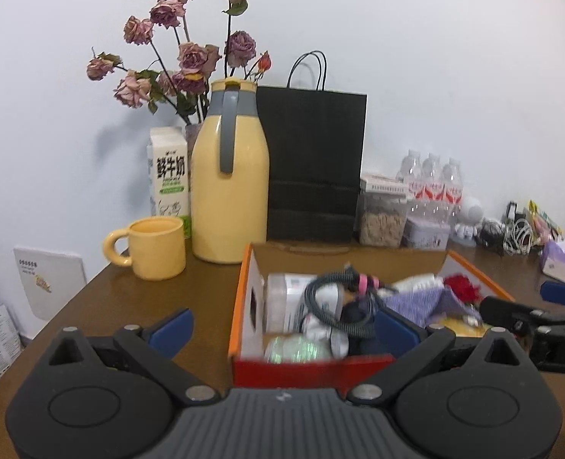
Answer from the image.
Operator: How far is the milk carton @ <170, 176> beyond the yellow thermos jug @ <229, 176> as seen from the camera? Round it.
Robot: 9 centimeters.
Operator: Depth estimate for the open orange cardboard box @ <237, 309>, please. Round it.
Robot: 24 centimeters.
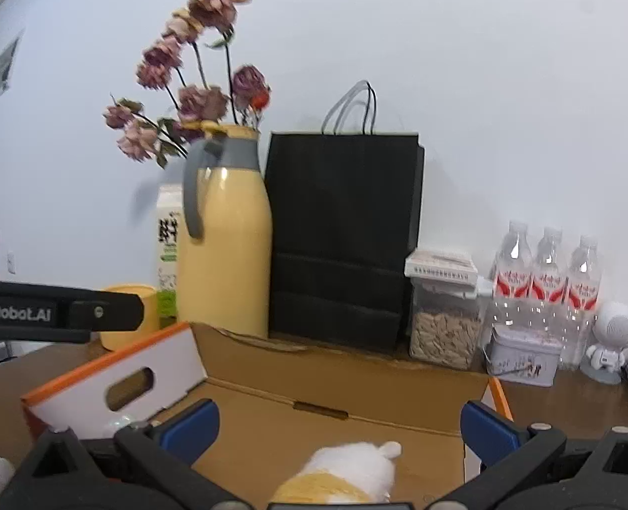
Operator: How far is the open cardboard box @ <260, 403> beyond the plush toy @ <355, 469> as seen from the camera? Round it.
Robot: 17 centimeters.
Operator: Depth estimate for the surface at <191, 272>, please. Round it.
Robot: 48 centimeters.
